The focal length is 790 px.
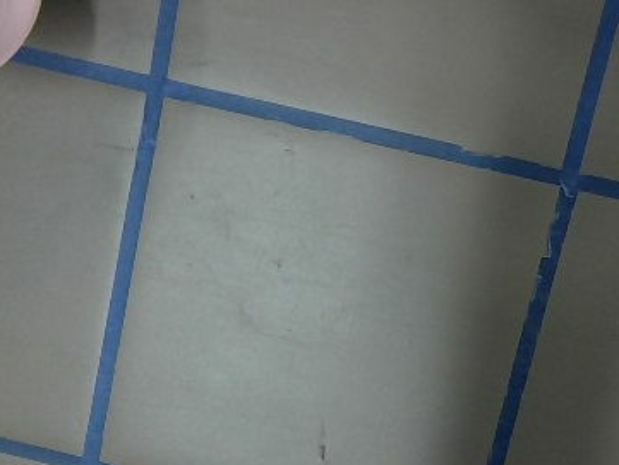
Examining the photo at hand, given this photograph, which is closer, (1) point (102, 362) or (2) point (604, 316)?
(2) point (604, 316)

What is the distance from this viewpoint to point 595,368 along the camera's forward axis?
455 millimetres

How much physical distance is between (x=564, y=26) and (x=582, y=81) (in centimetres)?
3.2

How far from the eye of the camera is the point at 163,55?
45.6 centimetres

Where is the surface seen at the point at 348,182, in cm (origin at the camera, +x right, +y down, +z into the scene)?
(2.3, -2.9, 45.5)

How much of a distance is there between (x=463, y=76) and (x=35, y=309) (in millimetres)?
291

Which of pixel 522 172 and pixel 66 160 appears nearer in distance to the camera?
pixel 522 172

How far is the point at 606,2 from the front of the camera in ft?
1.359

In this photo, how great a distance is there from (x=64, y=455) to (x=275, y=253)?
189 millimetres

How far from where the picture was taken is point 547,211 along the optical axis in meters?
0.441

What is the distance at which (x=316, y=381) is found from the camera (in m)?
0.482

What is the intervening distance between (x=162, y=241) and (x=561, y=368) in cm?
24.7

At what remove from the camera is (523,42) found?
42.5 centimetres

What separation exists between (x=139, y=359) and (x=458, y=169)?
0.736 feet

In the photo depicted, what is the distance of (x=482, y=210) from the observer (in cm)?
44.7

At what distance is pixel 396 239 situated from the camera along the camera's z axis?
1.501 feet

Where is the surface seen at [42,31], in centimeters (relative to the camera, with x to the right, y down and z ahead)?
(-15.2, -11.5, 46.4)

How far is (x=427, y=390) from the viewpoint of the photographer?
473 mm

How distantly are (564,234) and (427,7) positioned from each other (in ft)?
0.490

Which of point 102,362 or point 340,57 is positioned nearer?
point 340,57

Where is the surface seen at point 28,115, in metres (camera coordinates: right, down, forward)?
(-0.162, -0.068, 0.475)
